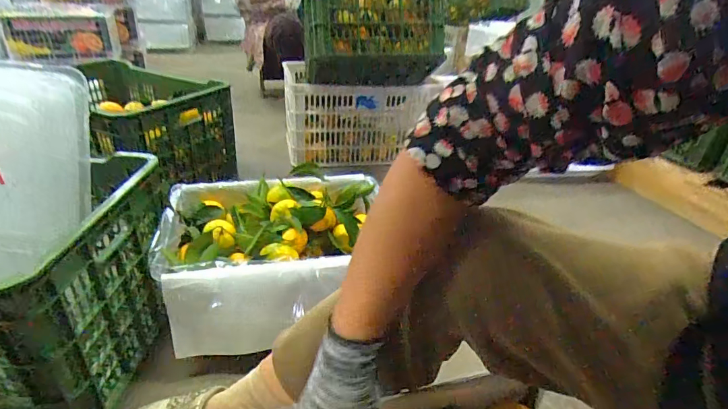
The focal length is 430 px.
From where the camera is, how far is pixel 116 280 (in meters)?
0.59

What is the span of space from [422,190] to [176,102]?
83.4 cm

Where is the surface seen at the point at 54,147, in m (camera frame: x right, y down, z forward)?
(-0.456, -0.082, 0.612)

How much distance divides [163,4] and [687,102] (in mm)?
2597

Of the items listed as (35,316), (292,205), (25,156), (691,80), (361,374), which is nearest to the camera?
(691,80)

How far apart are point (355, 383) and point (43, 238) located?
0.54 m

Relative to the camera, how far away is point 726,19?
0.20 metres

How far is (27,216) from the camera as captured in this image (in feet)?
1.93

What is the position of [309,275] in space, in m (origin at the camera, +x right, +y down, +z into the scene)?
(-0.085, 0.109, 0.638)

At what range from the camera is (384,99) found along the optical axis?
51.49 inches

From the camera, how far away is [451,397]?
45.6 cm

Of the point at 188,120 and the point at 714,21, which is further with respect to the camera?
the point at 188,120

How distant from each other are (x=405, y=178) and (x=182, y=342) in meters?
0.48

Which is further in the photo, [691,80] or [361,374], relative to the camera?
[361,374]

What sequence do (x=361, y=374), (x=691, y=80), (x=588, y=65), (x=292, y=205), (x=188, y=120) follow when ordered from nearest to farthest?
(x=691, y=80), (x=588, y=65), (x=361, y=374), (x=292, y=205), (x=188, y=120)

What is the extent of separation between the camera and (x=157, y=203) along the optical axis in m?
0.69

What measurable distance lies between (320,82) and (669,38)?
1.05m

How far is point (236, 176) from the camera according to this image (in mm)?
1202

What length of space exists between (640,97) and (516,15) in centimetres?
265.8

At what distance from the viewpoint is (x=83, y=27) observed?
1.54 m

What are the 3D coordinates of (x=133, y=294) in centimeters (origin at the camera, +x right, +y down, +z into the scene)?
(-36.4, 14.3, 64.7)

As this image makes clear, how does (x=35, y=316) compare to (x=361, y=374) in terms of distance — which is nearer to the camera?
(x=361, y=374)

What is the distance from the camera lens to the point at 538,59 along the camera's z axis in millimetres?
263
